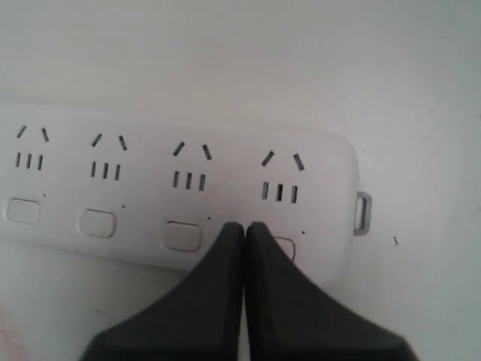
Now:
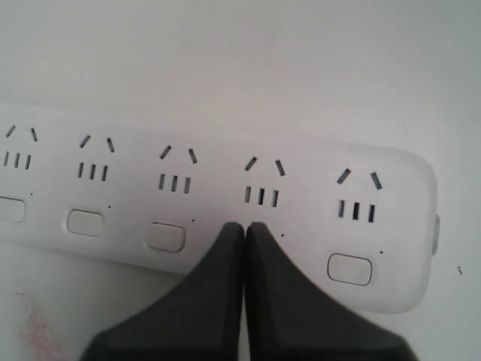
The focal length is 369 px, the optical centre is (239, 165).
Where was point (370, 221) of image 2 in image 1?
[293, 202]
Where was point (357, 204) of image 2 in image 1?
[280, 185]
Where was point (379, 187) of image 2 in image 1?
[301, 168]
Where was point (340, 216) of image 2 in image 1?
[265, 197]
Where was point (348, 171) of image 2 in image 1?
[272, 153]
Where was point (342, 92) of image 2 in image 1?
[271, 73]
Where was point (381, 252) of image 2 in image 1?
[303, 232]
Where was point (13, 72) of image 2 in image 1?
out of view
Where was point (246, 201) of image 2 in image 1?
[174, 186]
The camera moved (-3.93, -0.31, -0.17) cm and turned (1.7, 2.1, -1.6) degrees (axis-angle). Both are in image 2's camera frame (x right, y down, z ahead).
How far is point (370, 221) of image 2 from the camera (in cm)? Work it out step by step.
Match in image 1: (293, 202)
Lens distortion: small
Without the rotation = (293, 202) rotated by (-1.7, -2.1, 1.6) degrees = (278, 214)
Disparity in x = 278 - 370 = -92 px
Pixels from centre = 278 - 239 = 39 px
Depth = (focal length * move right - pixels from centre * move ahead) / disparity = (369 * (-3.93) - 39 * (-0.17)) / (-92) = (-1450.17 - (-6.63)) / (-92) = -1443.54 / (-92) = 15.7 cm
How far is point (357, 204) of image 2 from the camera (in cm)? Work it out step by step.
Match in image 1: (280, 185)
Lens distortion: small
Without the rotation = (280, 185) rotated by (-1.7, -2.1, 1.6) degrees = (266, 197)
Disparity in x = 266 - 357 = -91 px
Pixels from centre = 266 - 239 = 27 px
Depth = (focal length * move right - pixels from centre * move ahead) / disparity = (369 * (-3.93) - 27 * (-0.17)) / (-91) = (-1450.17 - (-4.59)) / (-91) = -1445.58 / (-91) = 15.9 cm
